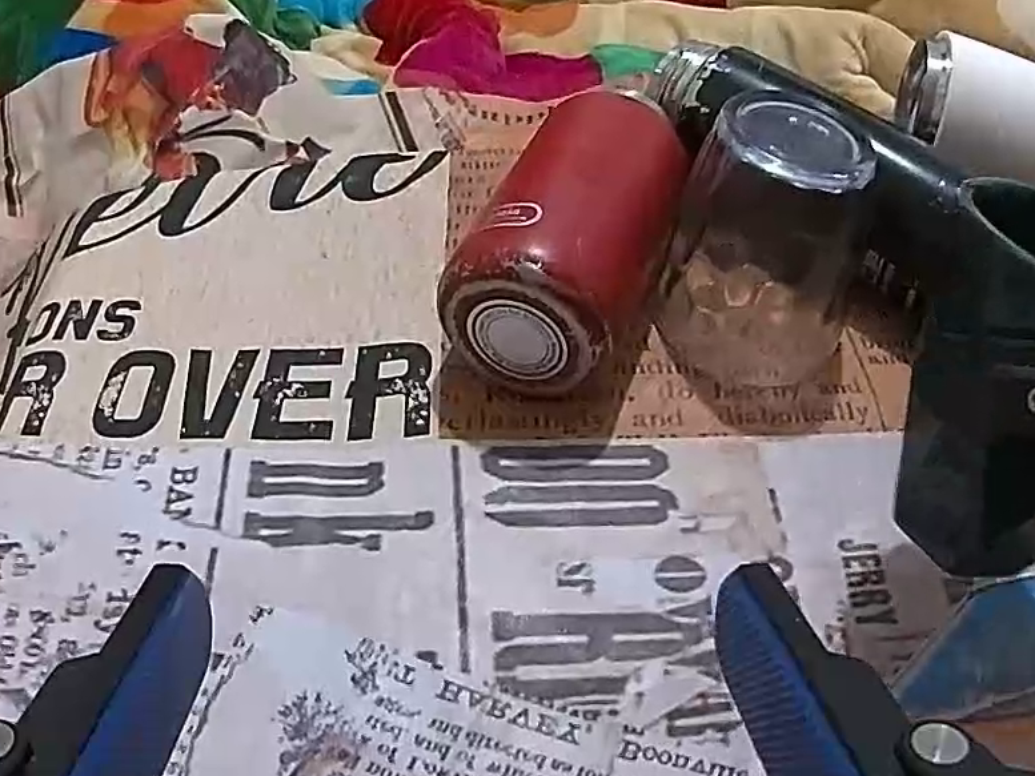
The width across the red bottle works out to 5.8 centimeters.
